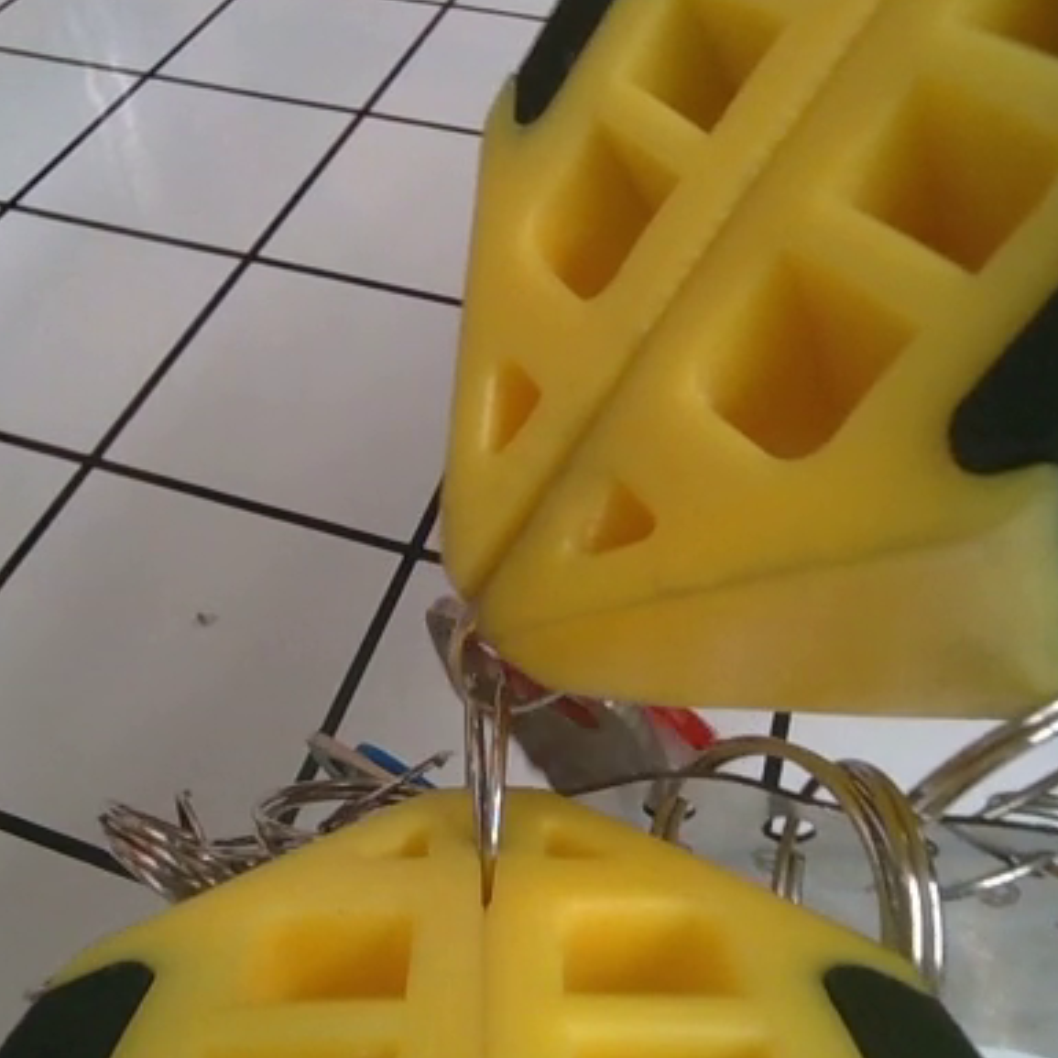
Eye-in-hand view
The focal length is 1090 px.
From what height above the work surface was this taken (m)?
0.233 m.
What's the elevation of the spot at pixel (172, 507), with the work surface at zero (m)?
0.000 m.
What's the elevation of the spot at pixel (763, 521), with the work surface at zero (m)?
0.185 m.
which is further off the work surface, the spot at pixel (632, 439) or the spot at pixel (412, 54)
The spot at pixel (632, 439).
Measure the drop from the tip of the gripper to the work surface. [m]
0.140 m.
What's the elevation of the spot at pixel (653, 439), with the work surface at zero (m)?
0.183 m.
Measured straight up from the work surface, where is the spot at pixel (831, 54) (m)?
0.201 m.
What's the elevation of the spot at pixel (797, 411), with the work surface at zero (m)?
0.182 m.
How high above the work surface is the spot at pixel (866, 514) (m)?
0.188 m.
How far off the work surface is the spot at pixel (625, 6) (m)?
0.197 m.
